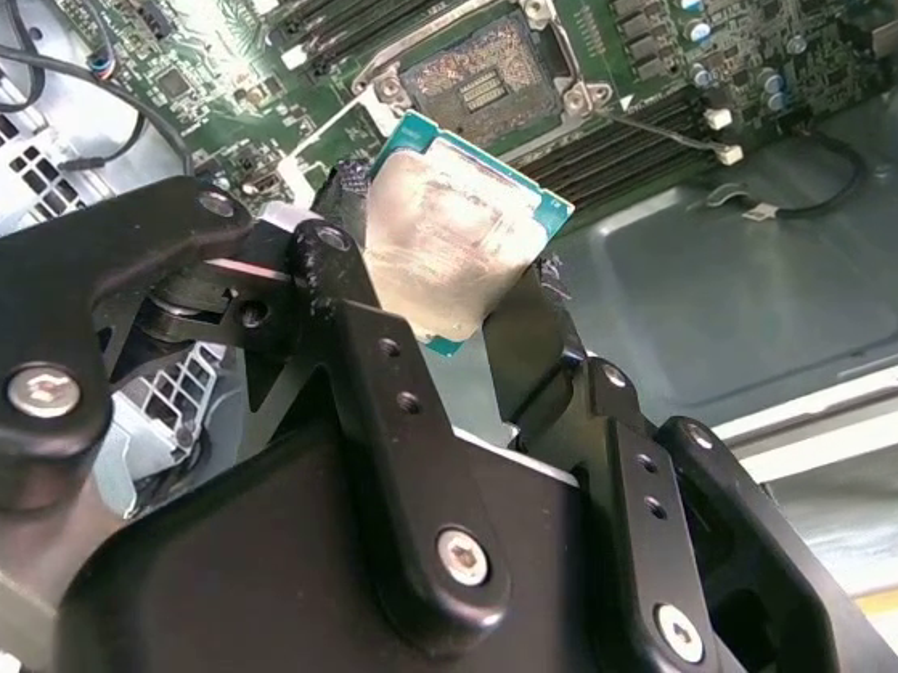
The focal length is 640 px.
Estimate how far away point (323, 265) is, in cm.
10.5
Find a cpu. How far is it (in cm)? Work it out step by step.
Pixel: (452, 232)
Opposite edges: (371, 167), (511, 285)
Apparent size = √((511 - 371)² + (285 - 167)²) = 183 px
Actual size ≈ 4.3 cm
Depth = focal length × actual size / apparent size = 640 × 4.3 / 183 = 15.0 cm
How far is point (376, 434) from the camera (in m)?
0.07
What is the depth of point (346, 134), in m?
0.30
